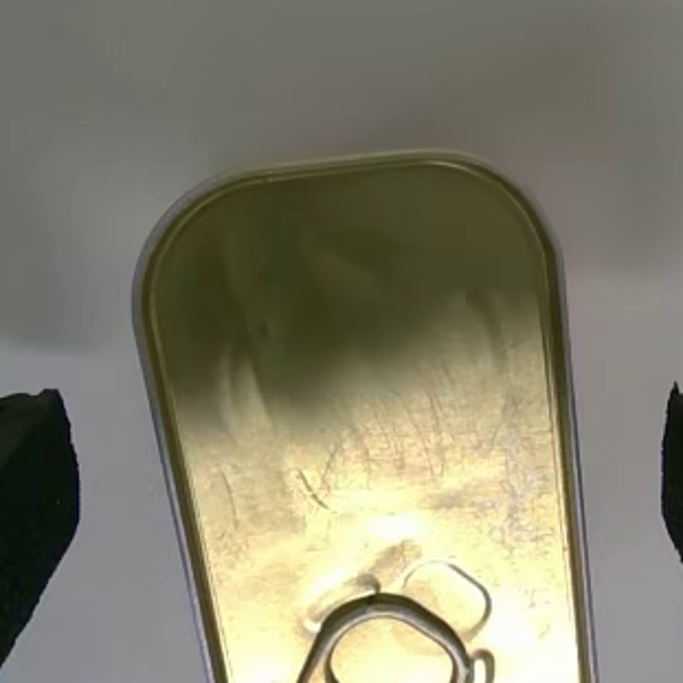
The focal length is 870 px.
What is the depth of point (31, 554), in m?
0.103
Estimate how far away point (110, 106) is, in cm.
14.7
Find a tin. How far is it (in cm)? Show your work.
Position in the image: (367, 402)
Opposite edges: (177, 526), (576, 464)
Span in pixels = √((576 - 177)² + (526 - 464)²) = 404 px
Actual span ≈ 5.5 cm
Depth = focal length × actual span / span in pixels = 870 × 5.5 / 404 = 11.8 cm
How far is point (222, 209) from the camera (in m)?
0.107
